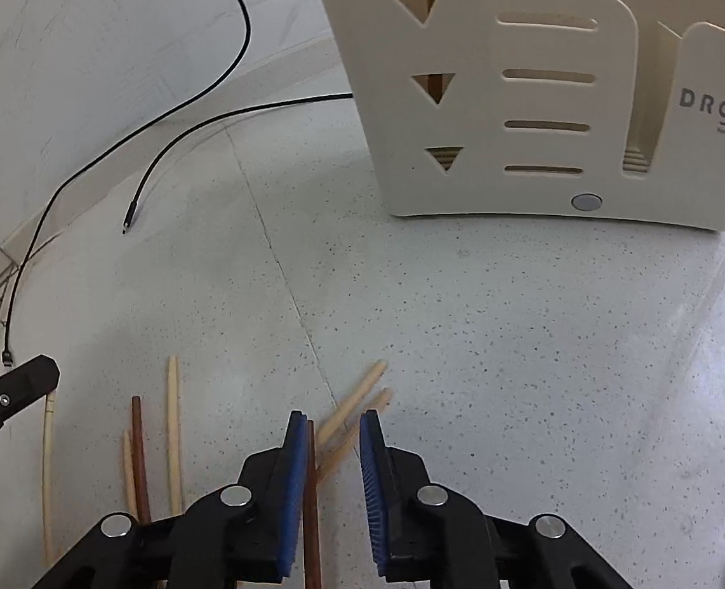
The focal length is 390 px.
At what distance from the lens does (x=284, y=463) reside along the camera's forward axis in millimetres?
89

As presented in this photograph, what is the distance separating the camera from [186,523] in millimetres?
61

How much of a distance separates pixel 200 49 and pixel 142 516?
0.37m

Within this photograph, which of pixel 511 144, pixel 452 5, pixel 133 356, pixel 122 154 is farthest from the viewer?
pixel 122 154

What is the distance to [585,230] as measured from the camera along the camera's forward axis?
177 mm

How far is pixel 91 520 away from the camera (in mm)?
144

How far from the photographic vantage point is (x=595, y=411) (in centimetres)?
12.9

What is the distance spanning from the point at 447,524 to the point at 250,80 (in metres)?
0.39

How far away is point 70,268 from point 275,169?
0.690ft

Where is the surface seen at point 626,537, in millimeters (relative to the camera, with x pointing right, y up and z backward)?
(101, -85, -98)

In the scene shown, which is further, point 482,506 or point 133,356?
point 133,356

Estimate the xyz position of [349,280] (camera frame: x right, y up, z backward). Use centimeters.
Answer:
(-0.6, 0.7, -19.2)

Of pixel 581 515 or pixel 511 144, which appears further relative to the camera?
pixel 511 144

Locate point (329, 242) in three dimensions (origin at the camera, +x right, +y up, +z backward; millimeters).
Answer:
(-17, 28, -211)

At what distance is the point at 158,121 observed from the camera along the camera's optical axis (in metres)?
0.32

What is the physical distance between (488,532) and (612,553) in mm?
88

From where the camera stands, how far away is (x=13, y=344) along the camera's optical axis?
0.25 m

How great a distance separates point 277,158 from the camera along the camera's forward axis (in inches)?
10.79

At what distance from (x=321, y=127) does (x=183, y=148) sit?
0.15 m

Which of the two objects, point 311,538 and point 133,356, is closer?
point 311,538

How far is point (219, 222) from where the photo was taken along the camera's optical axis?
247 millimetres

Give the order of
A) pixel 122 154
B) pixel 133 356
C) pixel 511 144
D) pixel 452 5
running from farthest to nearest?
pixel 122 154
pixel 133 356
pixel 511 144
pixel 452 5

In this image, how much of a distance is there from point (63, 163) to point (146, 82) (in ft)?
0.40
